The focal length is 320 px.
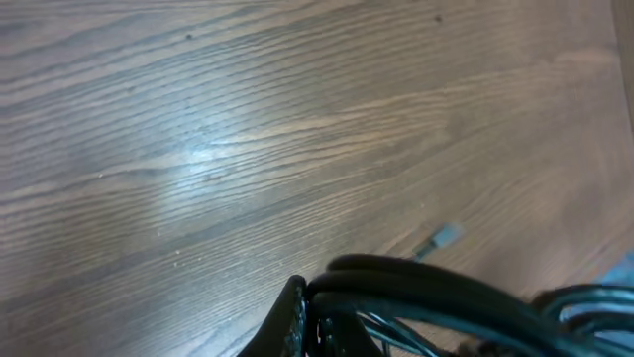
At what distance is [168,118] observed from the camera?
0.280 m

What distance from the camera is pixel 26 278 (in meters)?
0.234

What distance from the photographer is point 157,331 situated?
27.2 centimetres

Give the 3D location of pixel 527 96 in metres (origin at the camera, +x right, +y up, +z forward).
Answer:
(0.339, 0.133, 0.518)

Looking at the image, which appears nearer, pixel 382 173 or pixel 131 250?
pixel 131 250

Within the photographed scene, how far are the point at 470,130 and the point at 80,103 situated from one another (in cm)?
45.0

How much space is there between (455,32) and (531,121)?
0.680 ft

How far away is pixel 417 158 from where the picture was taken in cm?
40.8

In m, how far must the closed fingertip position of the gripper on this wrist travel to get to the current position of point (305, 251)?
0.245

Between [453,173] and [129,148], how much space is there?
381 millimetres

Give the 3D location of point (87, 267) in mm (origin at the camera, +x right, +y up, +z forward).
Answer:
(-182, -70, 251)

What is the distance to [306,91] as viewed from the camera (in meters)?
0.340

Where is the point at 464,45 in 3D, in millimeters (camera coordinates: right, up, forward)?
(206, 189, 452)

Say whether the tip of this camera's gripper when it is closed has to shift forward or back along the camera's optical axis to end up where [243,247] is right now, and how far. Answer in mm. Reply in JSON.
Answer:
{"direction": "forward", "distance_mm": 212}

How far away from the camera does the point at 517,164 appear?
0.502 meters

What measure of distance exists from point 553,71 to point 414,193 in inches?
15.06

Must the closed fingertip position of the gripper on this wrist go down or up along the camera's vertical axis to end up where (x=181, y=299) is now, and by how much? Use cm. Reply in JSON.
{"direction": "down", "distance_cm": 7.3}

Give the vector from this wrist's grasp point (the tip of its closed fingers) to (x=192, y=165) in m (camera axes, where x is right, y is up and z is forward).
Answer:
(-0.111, 0.046, 0.193)

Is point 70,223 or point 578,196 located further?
point 578,196

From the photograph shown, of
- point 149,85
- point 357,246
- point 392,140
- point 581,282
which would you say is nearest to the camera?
point 149,85

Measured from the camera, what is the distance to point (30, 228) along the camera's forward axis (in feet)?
0.774

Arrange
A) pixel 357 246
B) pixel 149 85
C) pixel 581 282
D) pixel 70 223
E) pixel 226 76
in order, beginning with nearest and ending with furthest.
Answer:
pixel 70 223, pixel 149 85, pixel 226 76, pixel 357 246, pixel 581 282

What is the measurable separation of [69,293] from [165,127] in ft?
0.489

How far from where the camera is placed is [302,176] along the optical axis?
13.24 inches

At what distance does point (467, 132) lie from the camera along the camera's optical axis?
17.77 inches

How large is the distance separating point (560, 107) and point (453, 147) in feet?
0.931

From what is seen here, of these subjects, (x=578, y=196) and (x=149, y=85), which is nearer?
(x=149, y=85)
